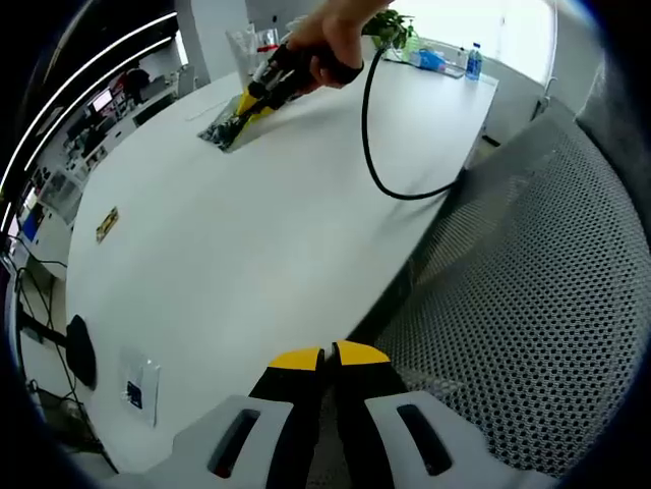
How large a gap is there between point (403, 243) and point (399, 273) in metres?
0.026

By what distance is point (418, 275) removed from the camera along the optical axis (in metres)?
0.158

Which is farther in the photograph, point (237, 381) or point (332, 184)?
point (332, 184)

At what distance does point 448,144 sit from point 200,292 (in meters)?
0.336

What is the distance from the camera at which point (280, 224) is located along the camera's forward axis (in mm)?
182

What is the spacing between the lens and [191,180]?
9.27 inches

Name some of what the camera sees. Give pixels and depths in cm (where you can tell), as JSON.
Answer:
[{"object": "sachet", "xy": [219, 129], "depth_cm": 28.5}, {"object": "mesh chair", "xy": [529, 307]}, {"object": "desk", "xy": [253, 234], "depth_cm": 17.8}, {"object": "bottles", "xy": [248, 46]}]

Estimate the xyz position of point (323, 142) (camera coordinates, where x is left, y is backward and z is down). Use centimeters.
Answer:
(0.7, -25.1, -12.9)

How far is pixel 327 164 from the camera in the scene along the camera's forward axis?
223mm

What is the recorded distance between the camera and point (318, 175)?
213 millimetres

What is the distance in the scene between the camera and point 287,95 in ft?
0.788

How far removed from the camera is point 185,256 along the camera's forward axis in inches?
6.72

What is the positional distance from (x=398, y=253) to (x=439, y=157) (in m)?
0.157

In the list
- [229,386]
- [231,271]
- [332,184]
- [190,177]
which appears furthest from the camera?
[190,177]

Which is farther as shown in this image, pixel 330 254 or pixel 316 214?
pixel 316 214

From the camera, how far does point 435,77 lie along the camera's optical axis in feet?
1.645

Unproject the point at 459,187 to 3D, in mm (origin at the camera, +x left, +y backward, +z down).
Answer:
(-143, -200, -62)

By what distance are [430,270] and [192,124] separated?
0.540 metres
